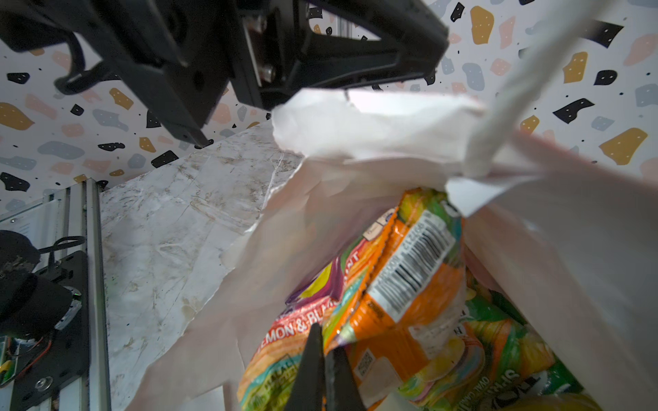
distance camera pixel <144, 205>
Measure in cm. 45.2
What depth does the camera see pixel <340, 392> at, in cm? 6.1
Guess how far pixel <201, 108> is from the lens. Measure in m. 0.085
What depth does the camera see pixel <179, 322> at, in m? 0.309
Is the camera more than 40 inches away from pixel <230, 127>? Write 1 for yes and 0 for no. 0
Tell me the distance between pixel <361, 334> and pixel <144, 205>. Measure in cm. 53.2
